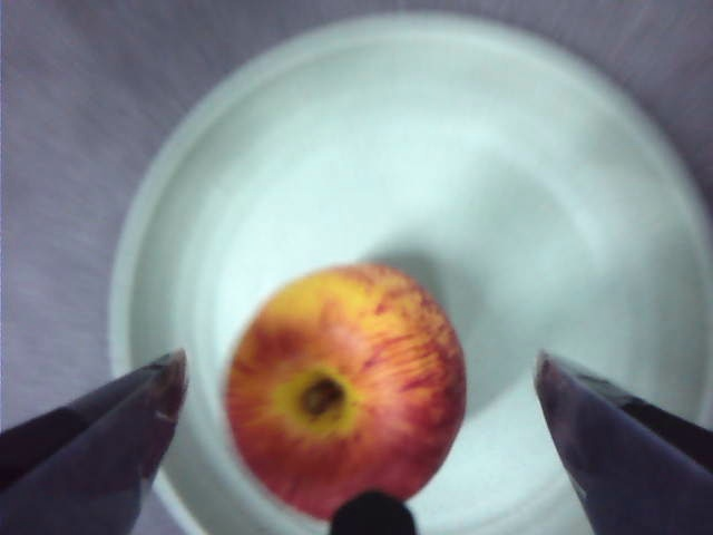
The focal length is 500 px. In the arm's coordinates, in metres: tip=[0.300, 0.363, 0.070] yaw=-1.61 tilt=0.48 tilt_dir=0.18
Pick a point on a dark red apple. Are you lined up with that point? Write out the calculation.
Dark red apple: at (347, 385)
Going straight down, the gripper lands at: (364, 363)
Gap right in the picture ≈ -0.003 m
Gap up in the picture ≈ -0.004 m
Picture right, in the arm's axes = (cos(yaw), sin(yaw)) = (cos(-1.61), sin(-1.61)) = (-0.039, -0.999)
Picture up, in the arm's axes = (-sin(yaw), cos(yaw)) = (0.999, -0.039)
Move = gap right × picture right + gap up × picture up = -0.003 × (-0.039, -0.999) + (-0.004) × (0.999, -0.039) = (-0.004, 0.003) m
Target = tip + move = (0.300, 0.363) + (-0.004, 0.003) = (0.296, 0.366) m
Distance to move = √((-0.004)² + 0.003²) = 0.005 m
Lined up (within 0.02 m)? 0.005 < 0.02, so yes
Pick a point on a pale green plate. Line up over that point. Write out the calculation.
Pale green plate: at (536, 200)
Going straight down, the gripper lands at: (364, 363)
Gap right in the picture ≈ 0.055 m
Gap up in the picture ≈ 0.054 m
Picture right, in the arm's axes = (cos(yaw), sin(yaw)) = (cos(-1.61), sin(-1.61)) = (-0.039, -0.999)
Picture up, in the arm's axes = (-sin(yaw), cos(yaw)) = (0.999, -0.039)
Move = gap right × picture right + gap up × picture up = 0.055 × (-0.039, -0.999) + 0.054 × (0.999, -0.039) = (0.052, -0.057) m
Target = tip + move = (0.300, 0.363) + (0.052, -0.057) = (0.352, 0.306) m
Distance to move = √(0.052² + (-0.057)²) = 0.077 m
Lined up to begin with (within 0.02 m)? 0.077 ≥ 0.02, so no
